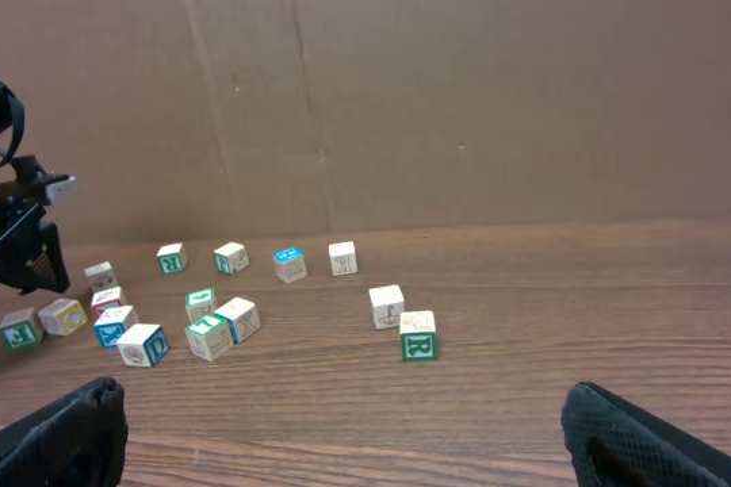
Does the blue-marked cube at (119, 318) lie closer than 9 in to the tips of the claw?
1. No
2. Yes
1. No
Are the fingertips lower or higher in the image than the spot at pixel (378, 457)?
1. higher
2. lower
1. higher
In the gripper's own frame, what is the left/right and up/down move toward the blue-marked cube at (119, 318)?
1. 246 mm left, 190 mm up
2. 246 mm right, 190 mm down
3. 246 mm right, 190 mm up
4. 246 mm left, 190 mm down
4. 246 mm left, 190 mm down
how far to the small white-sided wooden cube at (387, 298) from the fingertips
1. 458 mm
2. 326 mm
2. 326 mm
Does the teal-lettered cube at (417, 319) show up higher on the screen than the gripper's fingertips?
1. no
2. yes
2. yes
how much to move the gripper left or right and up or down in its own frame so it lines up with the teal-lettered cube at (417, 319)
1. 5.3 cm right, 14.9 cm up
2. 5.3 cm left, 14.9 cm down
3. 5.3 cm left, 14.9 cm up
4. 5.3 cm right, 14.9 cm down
4. 5.3 cm right, 14.9 cm down
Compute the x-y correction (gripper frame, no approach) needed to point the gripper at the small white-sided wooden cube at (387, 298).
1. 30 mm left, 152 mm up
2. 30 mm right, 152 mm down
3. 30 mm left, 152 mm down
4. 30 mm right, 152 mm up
2. 30 mm right, 152 mm down
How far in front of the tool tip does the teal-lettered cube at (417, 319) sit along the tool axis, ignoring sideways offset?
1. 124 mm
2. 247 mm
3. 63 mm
2. 247 mm
